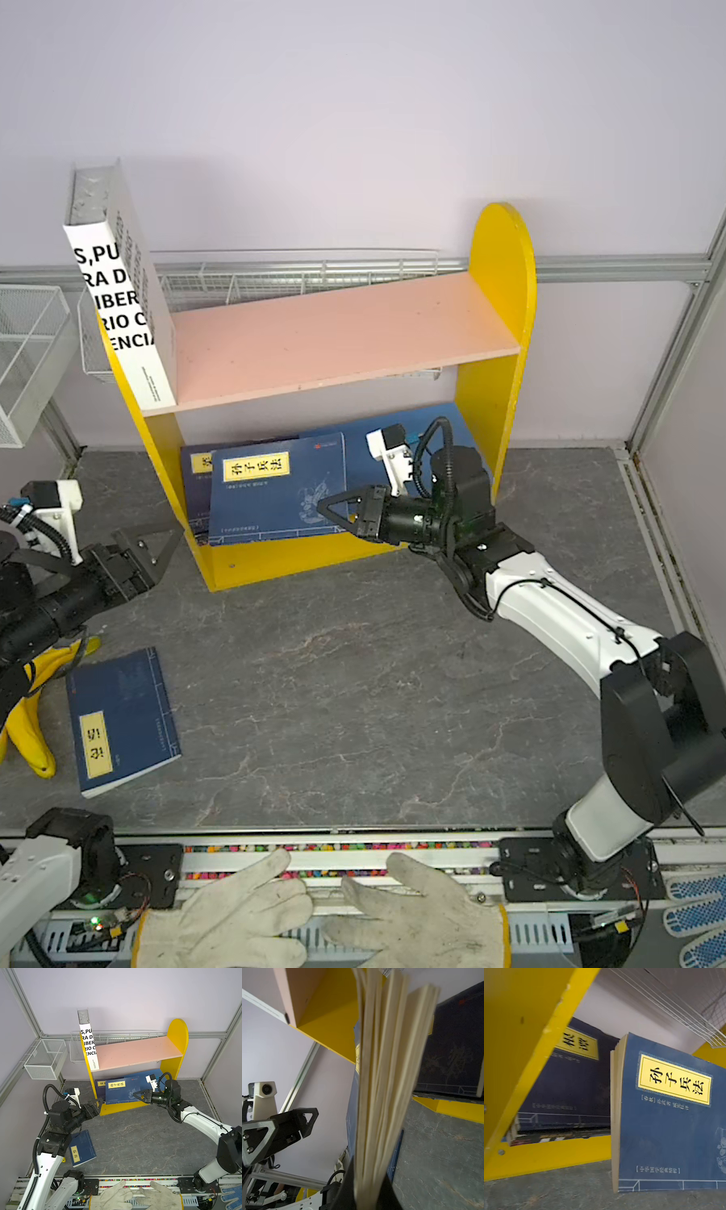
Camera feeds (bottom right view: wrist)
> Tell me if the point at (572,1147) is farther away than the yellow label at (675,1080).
Yes
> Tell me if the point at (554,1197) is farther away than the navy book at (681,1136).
Yes
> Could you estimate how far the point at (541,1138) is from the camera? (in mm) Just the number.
282
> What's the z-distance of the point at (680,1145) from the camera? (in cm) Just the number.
21.1
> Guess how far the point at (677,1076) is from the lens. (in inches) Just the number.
8.8
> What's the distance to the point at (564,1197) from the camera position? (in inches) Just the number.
16.3
